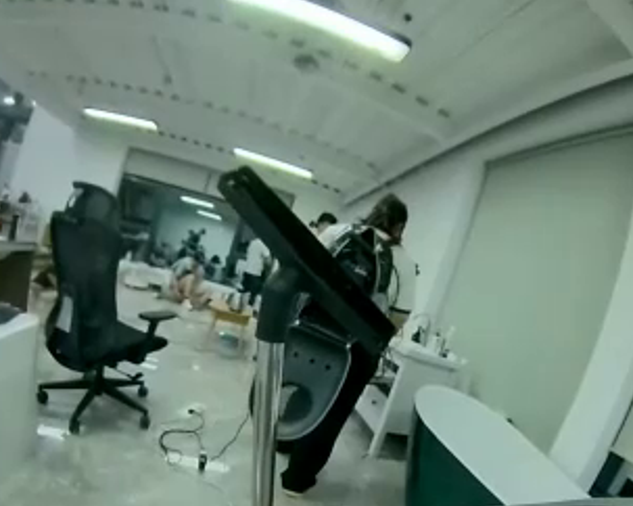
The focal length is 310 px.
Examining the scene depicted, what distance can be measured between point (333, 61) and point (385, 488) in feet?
10.884

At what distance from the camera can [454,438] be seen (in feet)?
3.470

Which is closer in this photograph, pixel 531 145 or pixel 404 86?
pixel 531 145

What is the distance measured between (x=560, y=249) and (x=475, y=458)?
58.09 inches

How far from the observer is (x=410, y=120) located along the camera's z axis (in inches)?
115.81

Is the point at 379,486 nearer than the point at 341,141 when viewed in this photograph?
Yes

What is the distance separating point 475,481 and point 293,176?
5.005 meters

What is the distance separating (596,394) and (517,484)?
56.7 centimetres

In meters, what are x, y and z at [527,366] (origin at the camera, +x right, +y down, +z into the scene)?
(1.314, 0.636, 1.620)

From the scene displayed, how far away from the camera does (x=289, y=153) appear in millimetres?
4920

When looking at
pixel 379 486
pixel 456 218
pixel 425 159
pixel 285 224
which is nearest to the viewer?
pixel 285 224

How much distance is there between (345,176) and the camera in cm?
517.2

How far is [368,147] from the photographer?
441.1 cm

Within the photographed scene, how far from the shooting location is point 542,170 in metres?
2.156

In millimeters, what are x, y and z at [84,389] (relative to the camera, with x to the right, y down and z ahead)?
(-1407, 714, 1545)

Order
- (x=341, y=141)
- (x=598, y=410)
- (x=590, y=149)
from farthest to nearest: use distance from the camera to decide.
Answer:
(x=341, y=141)
(x=590, y=149)
(x=598, y=410)

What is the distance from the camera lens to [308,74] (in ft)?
8.397

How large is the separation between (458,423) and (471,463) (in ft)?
1.400

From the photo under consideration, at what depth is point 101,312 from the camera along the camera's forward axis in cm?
131.0

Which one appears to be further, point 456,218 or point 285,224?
point 456,218

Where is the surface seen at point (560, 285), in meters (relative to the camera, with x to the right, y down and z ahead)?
(1.490, 0.111, 1.643)

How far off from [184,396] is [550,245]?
8.739 ft

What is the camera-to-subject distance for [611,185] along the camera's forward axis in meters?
1.539
